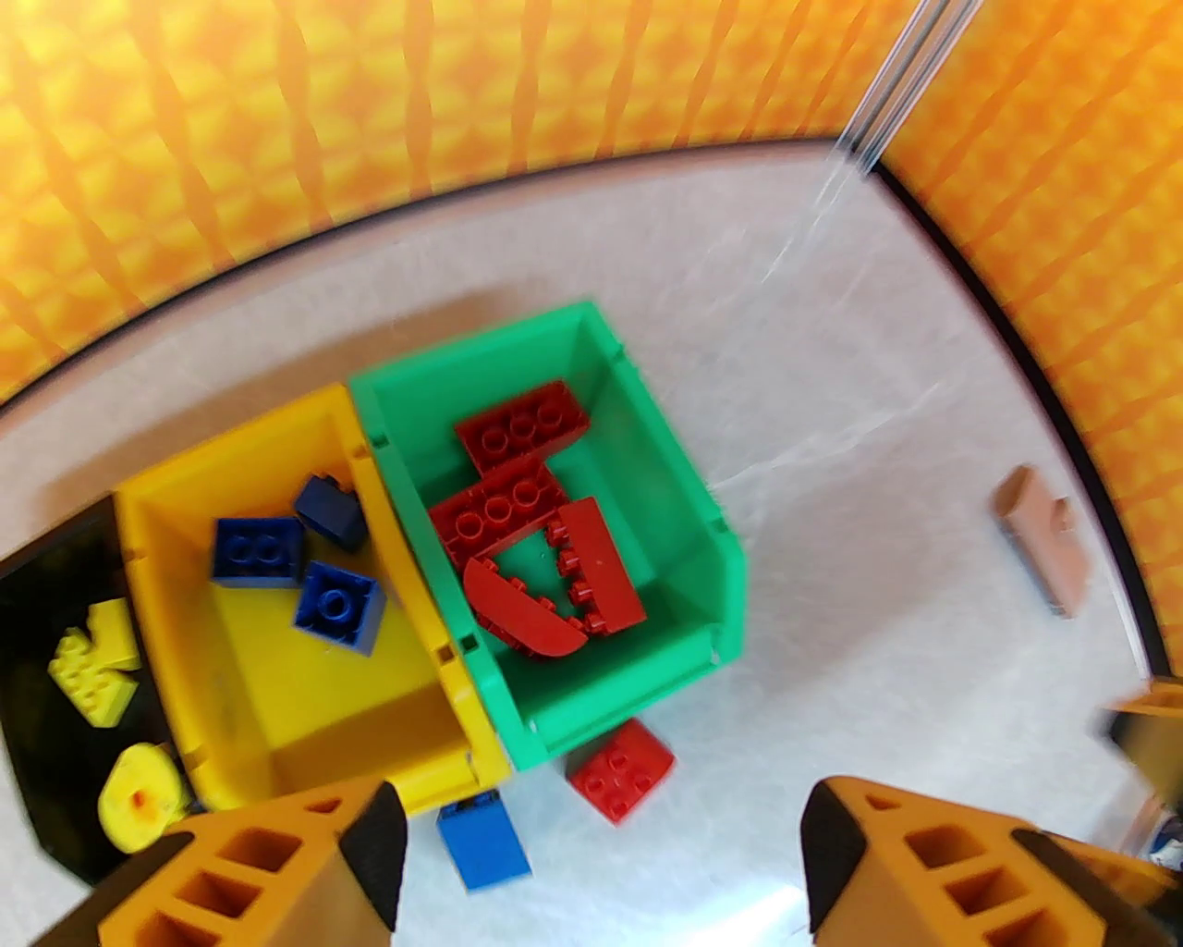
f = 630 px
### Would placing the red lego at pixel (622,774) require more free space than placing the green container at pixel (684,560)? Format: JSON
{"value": "no"}

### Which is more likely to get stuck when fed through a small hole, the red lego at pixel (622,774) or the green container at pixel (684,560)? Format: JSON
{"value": "the green container"}

